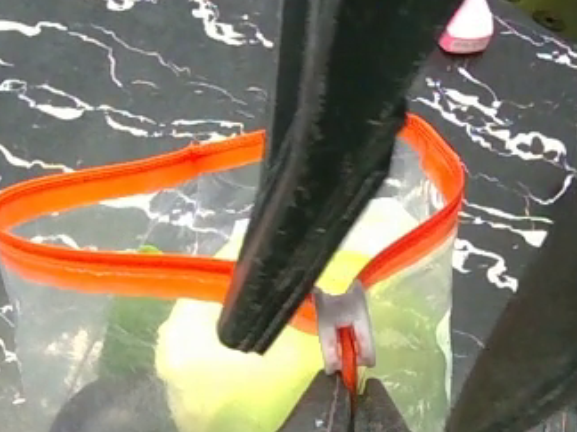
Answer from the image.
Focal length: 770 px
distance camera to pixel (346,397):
5.0 inches
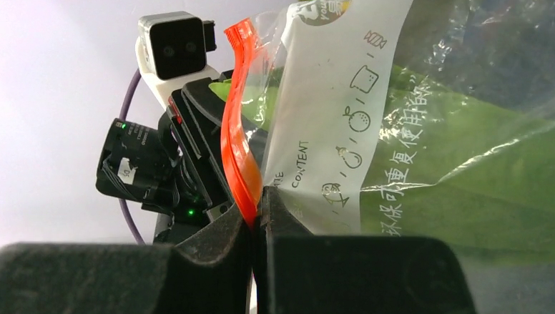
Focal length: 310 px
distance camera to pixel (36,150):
23.5 inches
